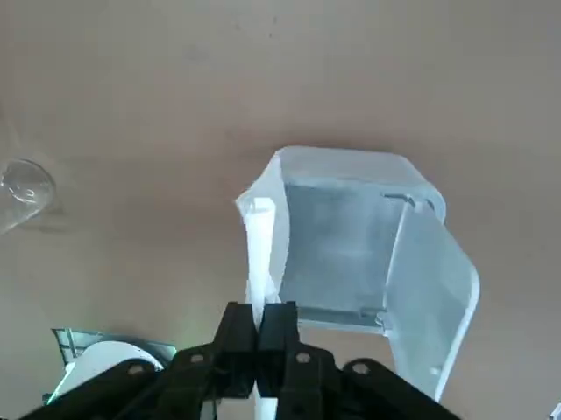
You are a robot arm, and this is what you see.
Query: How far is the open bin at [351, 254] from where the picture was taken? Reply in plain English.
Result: I'd estimate 38 cm.
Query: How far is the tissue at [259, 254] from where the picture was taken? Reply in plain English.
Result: I'd estimate 14 cm.
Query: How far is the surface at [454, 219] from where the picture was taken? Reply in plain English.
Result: I'd estimate 39 cm.
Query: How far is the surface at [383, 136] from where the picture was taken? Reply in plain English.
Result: I'd estimate 36 cm.
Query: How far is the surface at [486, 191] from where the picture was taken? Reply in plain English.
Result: I'd estimate 37 cm.
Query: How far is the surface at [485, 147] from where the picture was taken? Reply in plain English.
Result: I'd estimate 35 cm.
